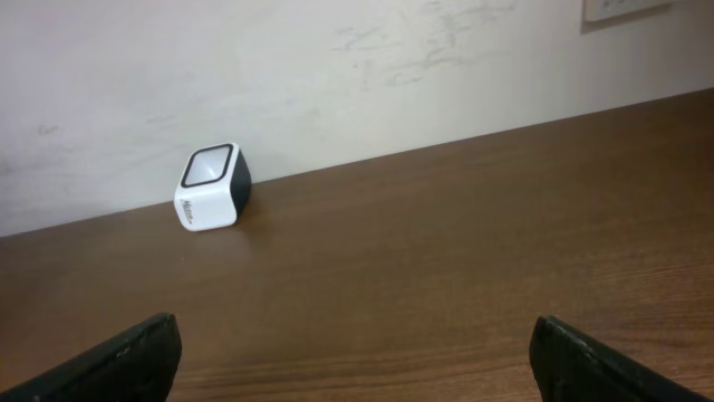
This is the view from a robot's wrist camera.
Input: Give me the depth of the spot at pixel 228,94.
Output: 57.7 centimeters
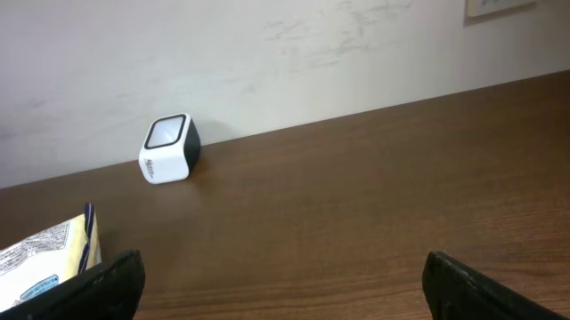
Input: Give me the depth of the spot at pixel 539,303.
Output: 22.0 centimeters
